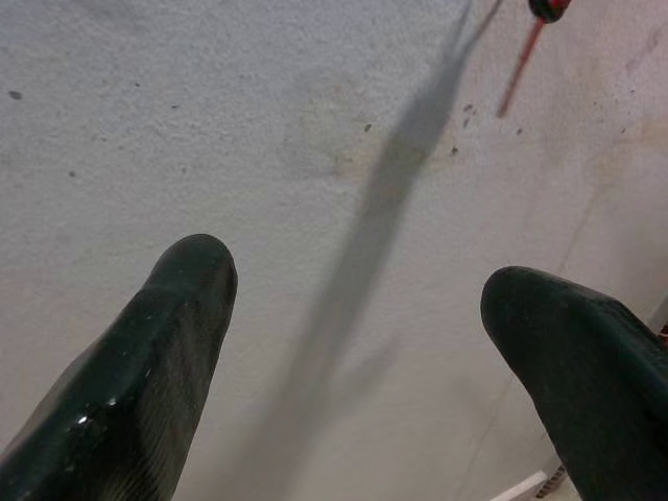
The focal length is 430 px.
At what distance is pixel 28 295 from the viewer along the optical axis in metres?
0.196

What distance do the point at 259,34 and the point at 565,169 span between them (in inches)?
10.19

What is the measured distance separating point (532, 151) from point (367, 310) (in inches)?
6.45

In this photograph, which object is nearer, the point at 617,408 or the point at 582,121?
the point at 617,408

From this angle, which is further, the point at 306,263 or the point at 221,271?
the point at 306,263

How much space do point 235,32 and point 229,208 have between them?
0.269 feet

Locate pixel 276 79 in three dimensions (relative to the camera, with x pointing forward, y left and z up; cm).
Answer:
(19.3, 2.7, 7.9)

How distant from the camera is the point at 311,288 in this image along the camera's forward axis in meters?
0.274

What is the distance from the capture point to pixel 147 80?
0.558 feet

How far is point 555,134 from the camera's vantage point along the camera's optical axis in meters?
0.299

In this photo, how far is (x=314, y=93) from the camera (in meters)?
0.204

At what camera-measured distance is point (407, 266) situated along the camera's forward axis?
11.98 inches

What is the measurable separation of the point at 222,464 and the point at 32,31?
30.5 cm

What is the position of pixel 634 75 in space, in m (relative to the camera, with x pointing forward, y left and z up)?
(0.303, -0.218, 0.129)

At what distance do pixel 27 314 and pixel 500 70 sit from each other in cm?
28.3

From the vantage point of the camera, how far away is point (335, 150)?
0.227 metres

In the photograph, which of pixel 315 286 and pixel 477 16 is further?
pixel 315 286

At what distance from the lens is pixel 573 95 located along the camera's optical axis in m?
0.285

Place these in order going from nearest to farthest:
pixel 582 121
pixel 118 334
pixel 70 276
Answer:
1. pixel 118 334
2. pixel 70 276
3. pixel 582 121

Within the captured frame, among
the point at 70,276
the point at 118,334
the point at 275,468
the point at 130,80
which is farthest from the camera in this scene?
the point at 275,468

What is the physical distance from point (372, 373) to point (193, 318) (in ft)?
0.998

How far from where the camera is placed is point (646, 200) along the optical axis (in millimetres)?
408

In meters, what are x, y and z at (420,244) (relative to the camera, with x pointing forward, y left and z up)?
(0.298, -0.060, 0.005)
